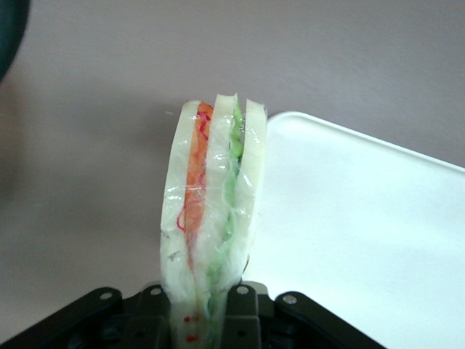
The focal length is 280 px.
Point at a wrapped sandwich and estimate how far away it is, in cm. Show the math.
Position in the image: (211, 211)
Edge pixels: (161, 214), (251, 228)
Size in the image = √((251 − 161)² + (228 − 214)²) = 91 px
Physical size ≈ 4.0 cm
Distance from the camera = focal length × physical size ÷ size in the image = 280 × 4.0 ÷ 91 = 12.3 cm
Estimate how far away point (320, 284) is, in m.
0.31
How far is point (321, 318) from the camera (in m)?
0.10
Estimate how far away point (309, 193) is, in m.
0.28
